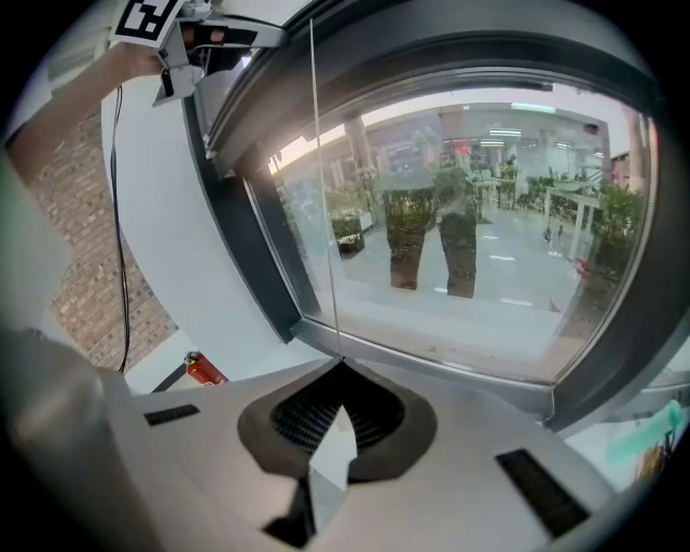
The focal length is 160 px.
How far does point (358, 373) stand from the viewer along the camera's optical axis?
0.281 ft

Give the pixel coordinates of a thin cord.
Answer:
(323, 195)

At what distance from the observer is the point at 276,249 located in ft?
1.730

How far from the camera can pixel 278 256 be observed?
539mm

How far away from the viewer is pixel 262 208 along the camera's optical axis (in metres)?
0.463

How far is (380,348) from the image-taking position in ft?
1.569

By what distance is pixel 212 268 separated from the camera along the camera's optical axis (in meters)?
0.405

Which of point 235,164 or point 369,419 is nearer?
point 369,419

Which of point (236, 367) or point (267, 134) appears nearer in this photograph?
point (267, 134)

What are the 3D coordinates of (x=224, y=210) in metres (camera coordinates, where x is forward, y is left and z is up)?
(0.388, 0.344, 0.193)

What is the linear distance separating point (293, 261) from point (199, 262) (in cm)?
30.0

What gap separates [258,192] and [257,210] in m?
0.057

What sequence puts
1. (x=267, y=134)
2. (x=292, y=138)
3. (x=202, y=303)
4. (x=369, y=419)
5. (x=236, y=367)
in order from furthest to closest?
(x=236, y=367)
(x=202, y=303)
(x=292, y=138)
(x=267, y=134)
(x=369, y=419)

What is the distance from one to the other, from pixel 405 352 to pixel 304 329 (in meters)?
0.380

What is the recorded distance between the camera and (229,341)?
45.9cm

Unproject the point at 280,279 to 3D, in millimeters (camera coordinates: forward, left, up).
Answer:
(571, 232, -7)

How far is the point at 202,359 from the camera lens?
1.695 feet

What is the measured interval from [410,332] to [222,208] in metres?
0.665
